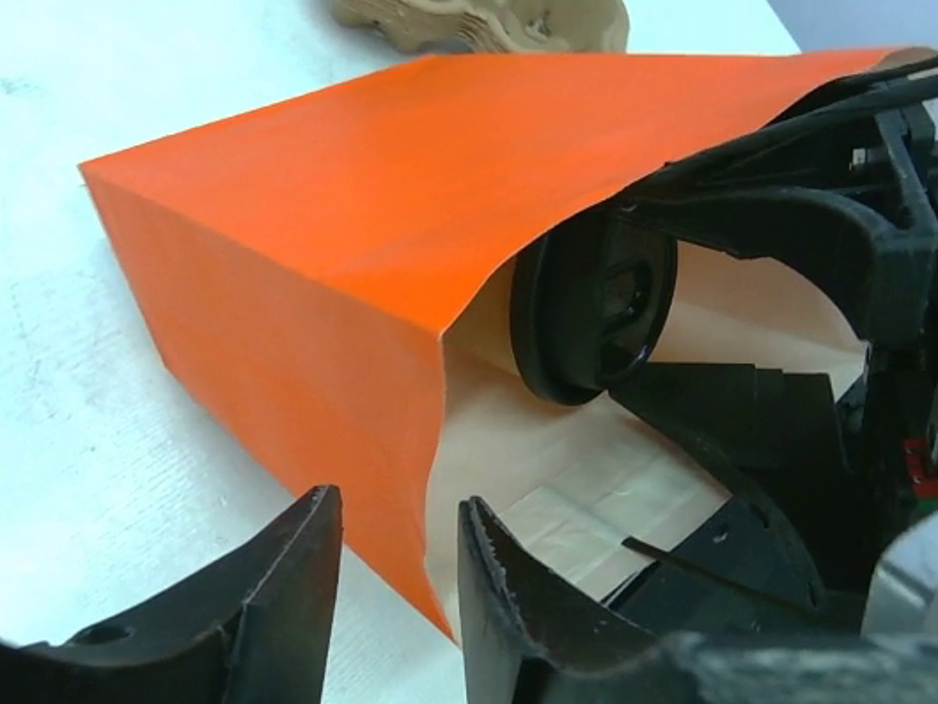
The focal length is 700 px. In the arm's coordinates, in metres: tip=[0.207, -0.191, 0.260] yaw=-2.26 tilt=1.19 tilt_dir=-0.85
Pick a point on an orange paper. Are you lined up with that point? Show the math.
Orange paper: pixel (304, 242)
Where the gripper would land, going straight down: (250, 573)
Gap right in the picture ~ -0.018 m (as if seen from straight overhead; perspective puts the point's pixel right of the landing spot)
Gap up in the picture ~ 0.076 m
Picture right, in the arm's axes = (cos(yaw), sin(yaw)) = (cos(-2.26), sin(-2.26)) = (-0.636, -0.772)
Picture up, in the arm's axes = (-sin(yaw), cos(yaw)) = (0.772, -0.636)
Move = gap right * picture right + gap up * picture up = -0.018 * (-0.636, -0.772) + 0.076 * (0.772, -0.636) = (0.070, -0.034) m
New position = tip + move = (0.207, -0.191) + (0.070, -0.034) = (0.277, -0.225) m
Length of the move = sqrt(0.070**2 + (-0.034)**2) = 0.078 m
Lined up (within 0.02 m)? 0.078 >= 0.02, so no
